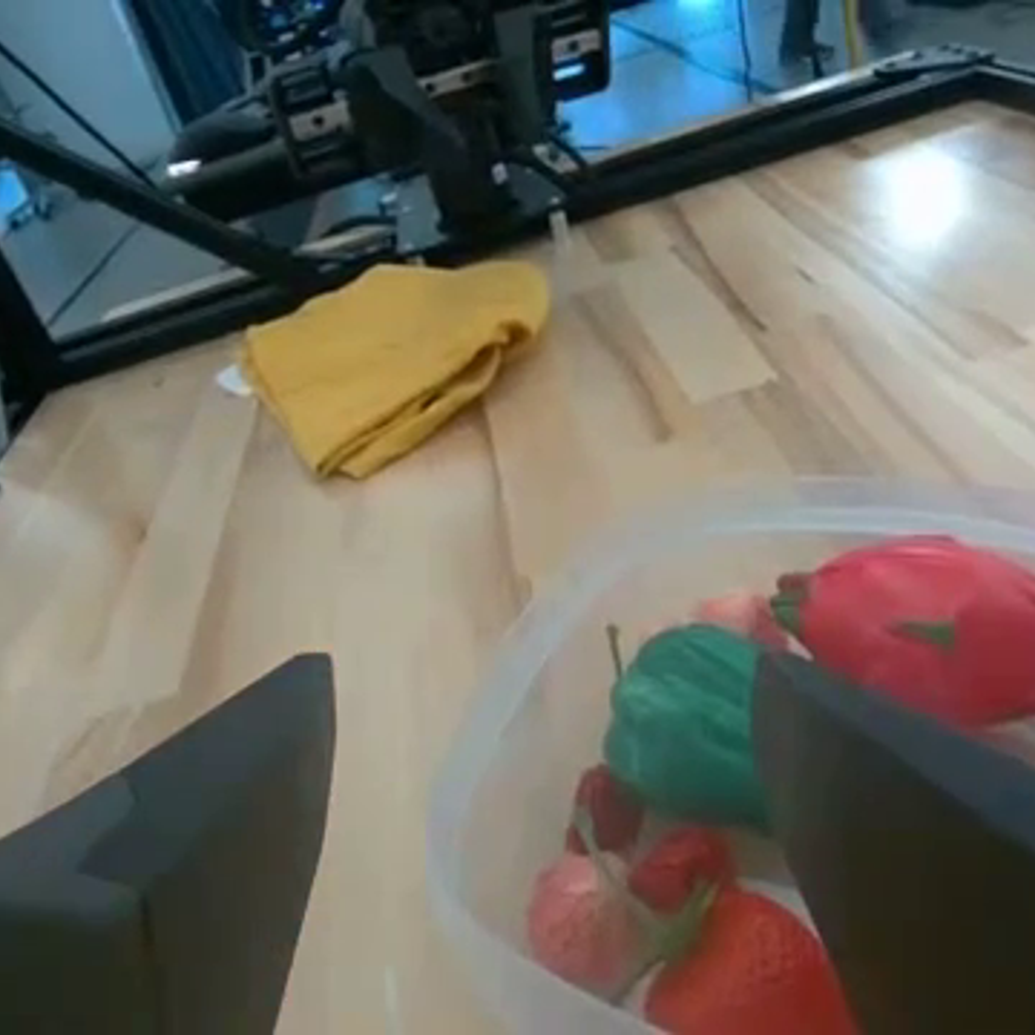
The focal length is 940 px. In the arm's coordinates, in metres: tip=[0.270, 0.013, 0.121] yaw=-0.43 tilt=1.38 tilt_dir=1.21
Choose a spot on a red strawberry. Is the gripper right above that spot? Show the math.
Red strawberry: pixel (685, 863)
Going straight down, the gripper lands: below the image
Error right in the image ≈ 0.004 m
Error up in the image ≈ 0.052 m
Image right, in the arm's axes = (cos(yaw), sin(yaw)) = (cos(-0.43), sin(-0.43)) = (0.909, -0.417)
Image up, in the arm's axes = (-sin(yaw), cos(yaw)) = (0.417, 0.909)
Move = error right × image right + error up × image up = 0.004 × (0.909, -0.417) + 0.052 × (0.417, 0.909) = (0.025, 0.046) m
New position = tip + move = (0.270, 0.013) + (0.025, 0.046) = (0.295, 0.059) m
Length of the move = √(0.025² + 0.046²) = 0.052 m
Lined up (within 0.02 m)? 0.052 ≥ 0.02, so no
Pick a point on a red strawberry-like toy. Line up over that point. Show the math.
Red strawberry-like toy: pixel (921, 616)
Going straight down, the gripper lands: below the image
Error right in the image ≈ 0.072 m
Error up in the image ≈ 0.096 m
Image right, in the arm's axes = (cos(yaw), sin(yaw)) = (cos(-0.43), sin(-0.43)) = (0.909, -0.417)
Image up, in the arm's axes = (-sin(yaw), cos(yaw)) = (0.417, 0.909)
Move = error right × image right + error up × image up = 0.072 × (0.909, -0.417) + 0.096 × (0.417, 0.909) = (0.105, 0.057) m
New position = tip + move = (0.270, 0.013) + (0.105, 0.057) = (0.375, 0.070) m
Length of the move = √(0.105² + 0.057²) = 0.119 m
Lined up before the move (within 0.02 m)? 0.119 ≥ 0.02, so no
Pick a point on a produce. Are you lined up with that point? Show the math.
Produce: pixel (608, 803)
Going straight down, the gripper lands: below the image
Error right in the image ≈ -0.012 m
Error up in the image ≈ 0.077 m
Image right, in the arm's axes = (cos(yaw), sin(yaw)) = (cos(-0.43), sin(-0.43)) = (0.909, -0.417)
Image up, in the arm's axes = (-sin(yaw), cos(yaw)) = (0.417, 0.909)
Move = error right × image right + error up × image up = -0.012 × (0.909, -0.417) + 0.077 × (0.417, 0.909) = (0.021, 0.075) m
New position = tip + move = (0.270, 0.013) + (0.021, 0.075) = (0.291, 0.088) m
Length of the move = √(0.021² + 0.075²) = 0.078 m
Lined up (within 0.02 m)? 0.078 ≥ 0.02, so no
